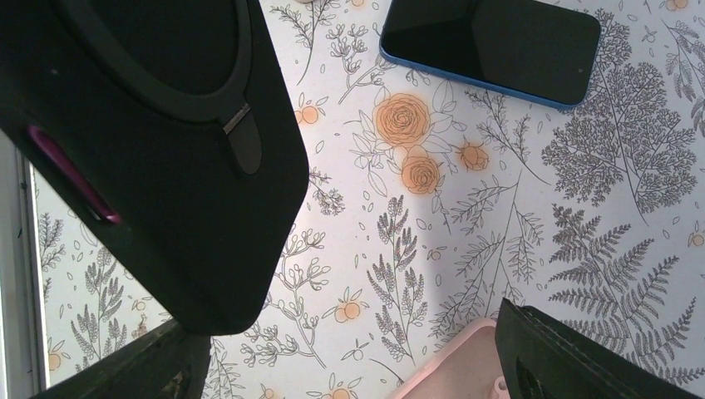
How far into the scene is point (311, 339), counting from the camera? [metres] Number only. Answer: 0.238
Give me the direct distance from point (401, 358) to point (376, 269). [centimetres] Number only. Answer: 6.1
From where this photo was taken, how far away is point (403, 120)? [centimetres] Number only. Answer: 25.2
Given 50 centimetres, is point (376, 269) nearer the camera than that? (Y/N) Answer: Y
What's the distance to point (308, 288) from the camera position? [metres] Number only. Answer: 0.241
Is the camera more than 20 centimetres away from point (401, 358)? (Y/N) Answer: Y
